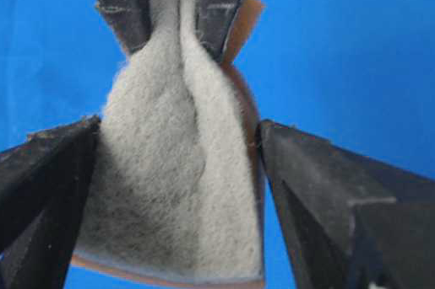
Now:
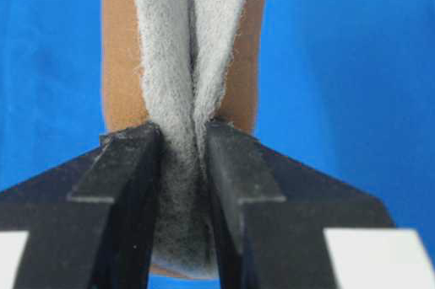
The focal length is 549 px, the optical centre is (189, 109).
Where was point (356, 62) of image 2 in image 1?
[376, 76]
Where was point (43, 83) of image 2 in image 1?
[47, 102]
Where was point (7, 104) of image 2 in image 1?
[9, 124]
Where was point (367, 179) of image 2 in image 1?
hidden
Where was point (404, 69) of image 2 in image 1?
[427, 82]
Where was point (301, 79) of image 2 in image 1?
[319, 94]
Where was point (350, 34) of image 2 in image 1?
[369, 45]
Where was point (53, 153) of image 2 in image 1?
hidden
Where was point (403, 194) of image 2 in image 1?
hidden
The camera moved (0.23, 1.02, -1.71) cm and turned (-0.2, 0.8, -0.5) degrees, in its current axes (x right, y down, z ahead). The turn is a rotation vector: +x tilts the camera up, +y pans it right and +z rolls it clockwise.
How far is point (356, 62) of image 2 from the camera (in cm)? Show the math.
Same point in image 1: (376, 76)
Lens distortion: small
Corrected for the turn = (376, 76) rotated by (0.2, -0.8, 0.5) degrees = (368, 76)
Disparity in y = 76 − 62 = 14 px
Pixels from centre = 76 − 109 = -33 px
Depth = (focal length × move down − pixels from centre × move ahead) ÷ disparity = (549 × 1.02 − (-33) × (-1.71)) ÷ 14 = (559.98 − 56.43) ÷ 14 = 503.55 ÷ 14 = 36.0 cm
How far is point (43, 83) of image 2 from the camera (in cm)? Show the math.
Same point in image 1: (47, 102)
Lens distortion: small
Corrected for the turn = (47, 102) rotated by (0.2, -0.8, 0.5) degrees = (39, 99)
Disparity in y = 99 − 83 = 16 px
Pixels from centre = 99 − 109 = -10 px
Depth = (focal length × move down − pixels from centre × move ahead) ÷ disparity = (549 × 1.02 − (-10) × (-1.71)) ÷ 16 = (559.98 − 17.1) ÷ 16 = 542.88 ÷ 16 = 33.9 cm
